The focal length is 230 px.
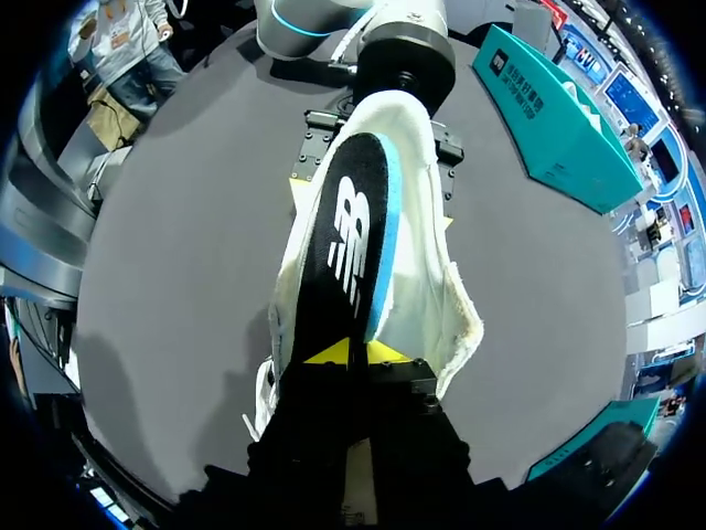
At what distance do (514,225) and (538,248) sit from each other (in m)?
0.048

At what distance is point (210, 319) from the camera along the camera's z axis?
0.162 meters

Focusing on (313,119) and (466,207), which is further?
(466,207)

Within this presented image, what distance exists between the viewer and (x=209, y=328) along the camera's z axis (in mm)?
160

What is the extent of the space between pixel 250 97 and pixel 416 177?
288mm

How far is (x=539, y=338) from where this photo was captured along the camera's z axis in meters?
0.193

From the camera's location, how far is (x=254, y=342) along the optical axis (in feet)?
0.534

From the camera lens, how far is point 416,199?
0.117 m

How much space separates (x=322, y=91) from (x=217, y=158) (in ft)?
0.552

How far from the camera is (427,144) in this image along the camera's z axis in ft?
0.336

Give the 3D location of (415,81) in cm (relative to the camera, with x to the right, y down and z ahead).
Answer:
(3.7, -11.2, 11.8)

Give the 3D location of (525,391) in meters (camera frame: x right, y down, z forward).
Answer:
(0.182, 0.149, 0.172)

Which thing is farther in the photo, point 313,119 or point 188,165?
point 188,165

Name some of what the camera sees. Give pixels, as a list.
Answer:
- black insole (348, 236)

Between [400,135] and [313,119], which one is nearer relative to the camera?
[400,135]

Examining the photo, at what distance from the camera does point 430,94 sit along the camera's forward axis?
0.427ft

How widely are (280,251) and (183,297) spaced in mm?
103

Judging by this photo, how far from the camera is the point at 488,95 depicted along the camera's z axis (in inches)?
13.22
